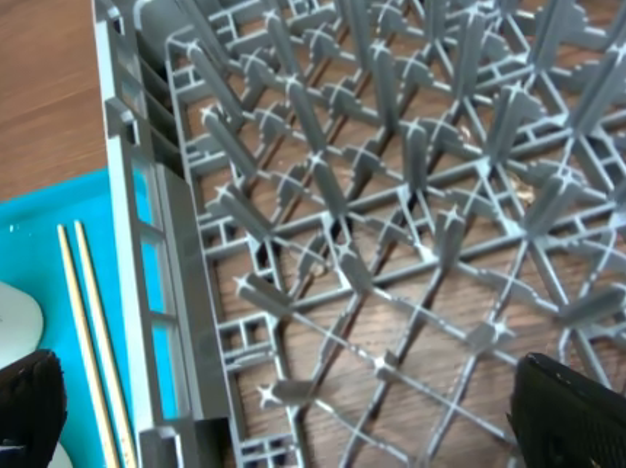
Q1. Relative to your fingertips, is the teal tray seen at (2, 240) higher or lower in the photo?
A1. higher

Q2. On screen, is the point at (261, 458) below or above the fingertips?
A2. below

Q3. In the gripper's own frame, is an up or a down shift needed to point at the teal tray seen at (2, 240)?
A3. down

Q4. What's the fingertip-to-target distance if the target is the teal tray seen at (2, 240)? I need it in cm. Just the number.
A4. 39.2

